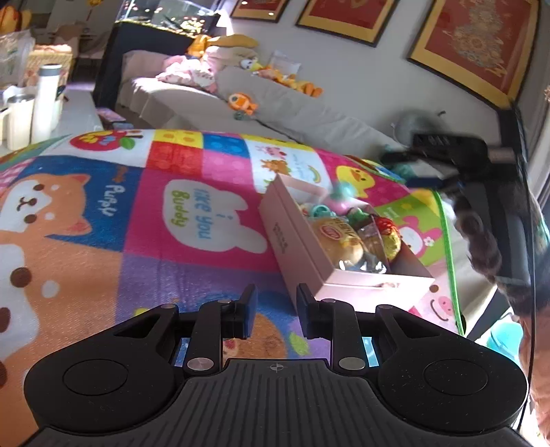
From the camera's point of view, which is nearer: the spot at 208,81 or the spot at 157,315?
It's the spot at 157,315.

Verify: the spot at 198,229 has smaller depth from the camera than the spot at 171,105.
yes

Could you check if the spot at 176,107 is closer to the camera than 1600 mm?
yes

